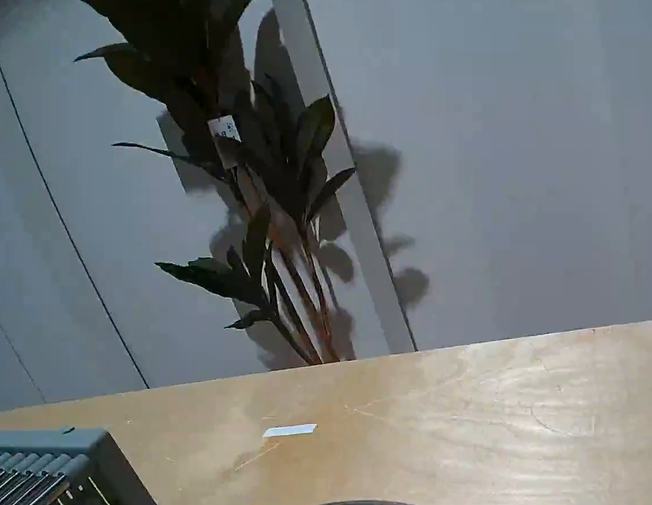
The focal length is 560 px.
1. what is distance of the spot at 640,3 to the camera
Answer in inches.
47.6 in
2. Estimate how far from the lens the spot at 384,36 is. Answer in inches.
66.4 in
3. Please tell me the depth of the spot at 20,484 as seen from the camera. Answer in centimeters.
28.4 cm
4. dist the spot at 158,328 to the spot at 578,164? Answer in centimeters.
175.2 cm
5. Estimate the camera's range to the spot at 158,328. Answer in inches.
95.8 in
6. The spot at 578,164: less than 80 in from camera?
yes
